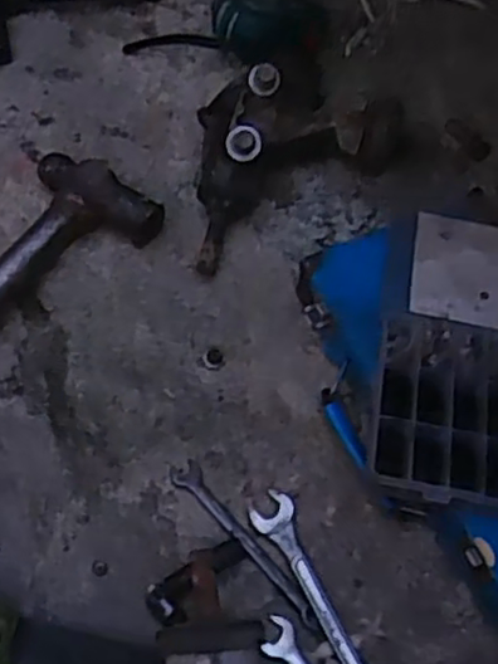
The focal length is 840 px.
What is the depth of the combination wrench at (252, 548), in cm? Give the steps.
Edges: (172, 468), (319, 626)
True size across the view ~ 16.5 cm
Size in pixels = sqrt((319 - 172)**2 + (626 - 468)**2) = 216 px
Distance from the camera = focal length * true size / size in pixels = 840 * 16.5 / 216 = 64.2 cm
